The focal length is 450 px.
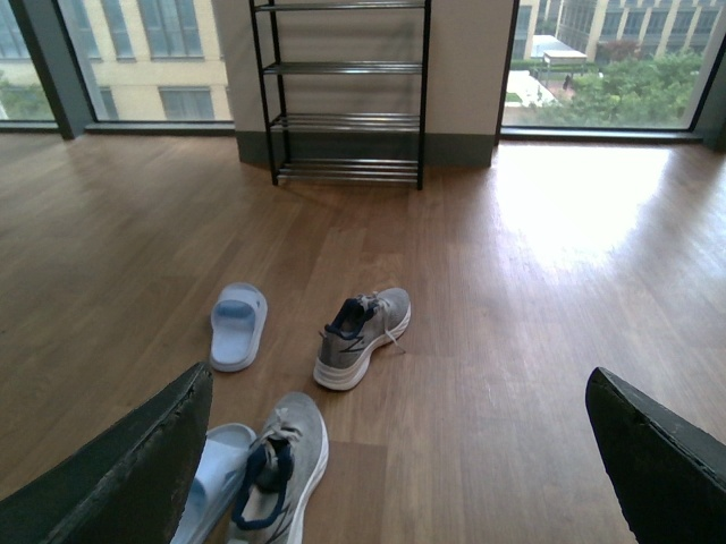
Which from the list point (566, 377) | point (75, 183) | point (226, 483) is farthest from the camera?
point (75, 183)

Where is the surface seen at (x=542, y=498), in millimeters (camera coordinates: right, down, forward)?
(240, 296, 599)

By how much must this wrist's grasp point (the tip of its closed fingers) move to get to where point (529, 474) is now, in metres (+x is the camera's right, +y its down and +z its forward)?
(0.224, 0.254, 0.528)

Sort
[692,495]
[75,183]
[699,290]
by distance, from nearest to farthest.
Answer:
[692,495], [699,290], [75,183]

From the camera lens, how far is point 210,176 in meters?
1.614

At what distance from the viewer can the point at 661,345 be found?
0.829 meters

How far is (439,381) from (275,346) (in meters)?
0.312

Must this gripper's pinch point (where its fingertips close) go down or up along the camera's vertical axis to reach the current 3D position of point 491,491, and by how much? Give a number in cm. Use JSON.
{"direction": "down", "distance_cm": 26.9}

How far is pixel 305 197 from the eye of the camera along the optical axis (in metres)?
1.442

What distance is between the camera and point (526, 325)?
0.890m

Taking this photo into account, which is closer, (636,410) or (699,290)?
(636,410)

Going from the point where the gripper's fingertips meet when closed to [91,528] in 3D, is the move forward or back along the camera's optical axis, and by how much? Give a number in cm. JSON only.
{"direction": "back", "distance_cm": 3.9}

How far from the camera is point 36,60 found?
1878 mm

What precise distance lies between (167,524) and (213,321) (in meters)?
0.820

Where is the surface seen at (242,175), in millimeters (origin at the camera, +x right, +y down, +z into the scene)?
(-436, -368, 1622)

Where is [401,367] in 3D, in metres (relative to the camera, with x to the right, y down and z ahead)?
(0.066, 0.160, 0.798)

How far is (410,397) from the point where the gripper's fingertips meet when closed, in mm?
672

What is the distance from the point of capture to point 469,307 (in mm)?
943

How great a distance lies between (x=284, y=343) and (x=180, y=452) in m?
0.790

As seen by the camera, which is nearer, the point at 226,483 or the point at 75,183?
the point at 226,483

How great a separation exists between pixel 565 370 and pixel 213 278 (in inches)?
30.40

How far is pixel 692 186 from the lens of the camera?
4.781ft

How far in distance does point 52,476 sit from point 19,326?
109.0 cm

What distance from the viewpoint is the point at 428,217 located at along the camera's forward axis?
1.315 metres

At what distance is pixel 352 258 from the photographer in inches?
44.05

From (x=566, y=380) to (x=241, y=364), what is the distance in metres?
0.561

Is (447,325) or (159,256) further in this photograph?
(159,256)
